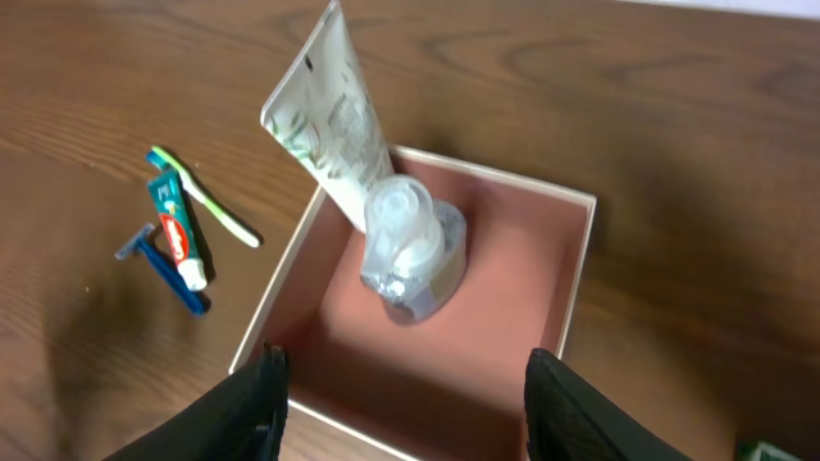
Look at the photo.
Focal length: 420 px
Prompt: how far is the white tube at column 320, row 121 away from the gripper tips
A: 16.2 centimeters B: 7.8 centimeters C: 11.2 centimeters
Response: A: 16.2 centimeters

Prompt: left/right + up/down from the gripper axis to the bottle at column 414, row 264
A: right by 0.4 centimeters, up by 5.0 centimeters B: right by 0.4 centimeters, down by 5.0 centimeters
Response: B: right by 0.4 centimeters, down by 5.0 centimeters

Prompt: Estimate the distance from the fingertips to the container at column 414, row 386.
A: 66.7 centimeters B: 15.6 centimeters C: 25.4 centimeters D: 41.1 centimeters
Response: C: 25.4 centimeters

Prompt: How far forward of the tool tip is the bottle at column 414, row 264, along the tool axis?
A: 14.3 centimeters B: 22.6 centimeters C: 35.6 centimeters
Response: A: 14.3 centimeters

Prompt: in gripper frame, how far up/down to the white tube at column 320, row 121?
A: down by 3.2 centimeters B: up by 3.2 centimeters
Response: B: up by 3.2 centimeters

